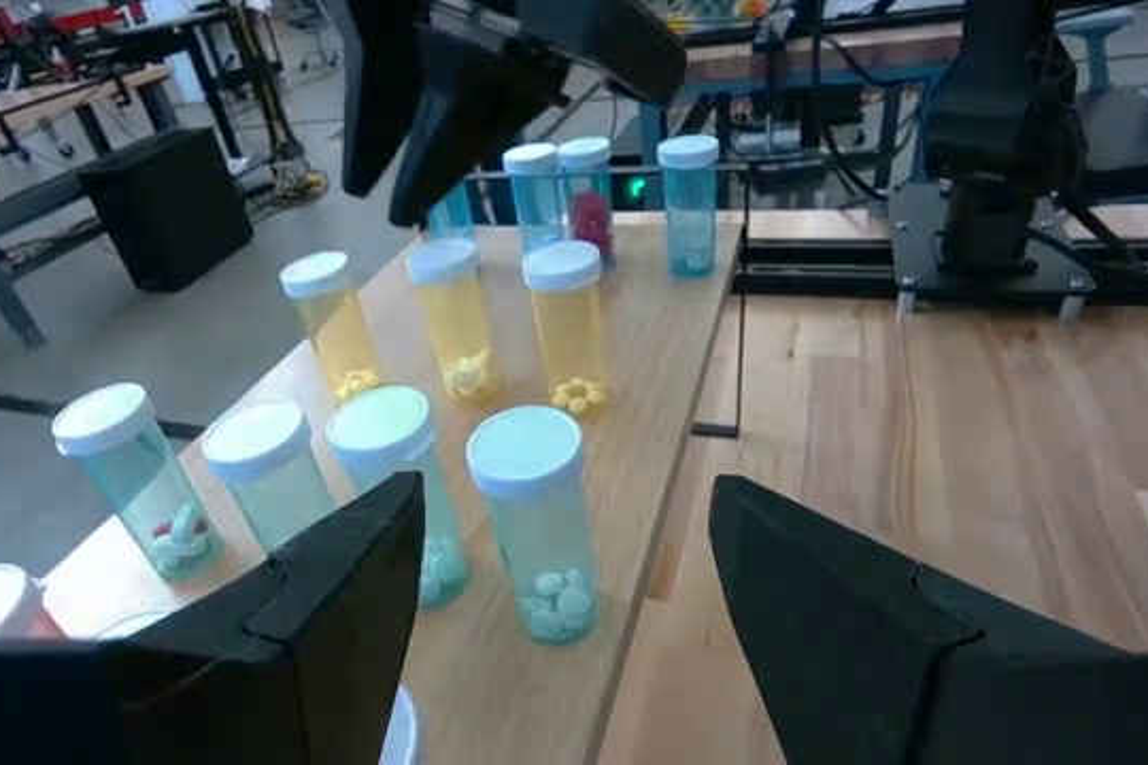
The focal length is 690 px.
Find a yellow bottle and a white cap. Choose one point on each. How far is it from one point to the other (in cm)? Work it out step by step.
Yellow bottle: at (317, 285), depth ≈ 25.7 cm
White cap: at (526, 447), depth ≈ 15.3 cm
Gap in the image plane ≈ 9.2 cm
Depth gap = 25.7 - 15.3 = 10.4 cm
Total distance = √(gap in the image plane² + depth gap²) = √(9.2² + 10.4²) = 13.9 cm
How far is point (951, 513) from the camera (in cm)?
36.8
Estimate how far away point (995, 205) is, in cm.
49.3
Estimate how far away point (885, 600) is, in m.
0.067
